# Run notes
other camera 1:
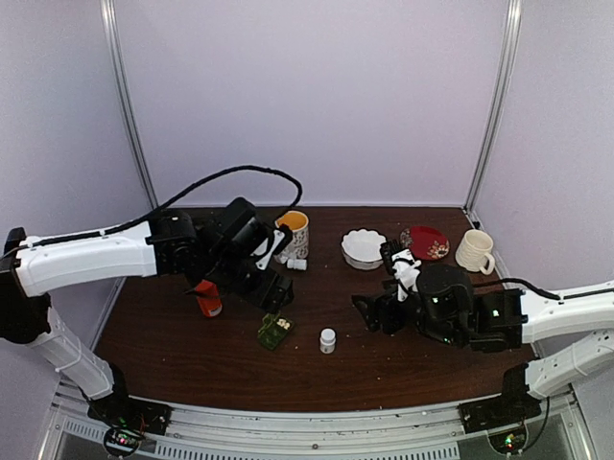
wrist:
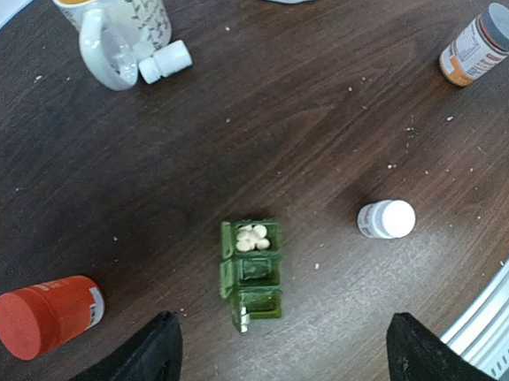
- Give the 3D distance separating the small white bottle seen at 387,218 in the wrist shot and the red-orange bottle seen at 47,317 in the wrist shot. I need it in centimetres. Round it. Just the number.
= 27
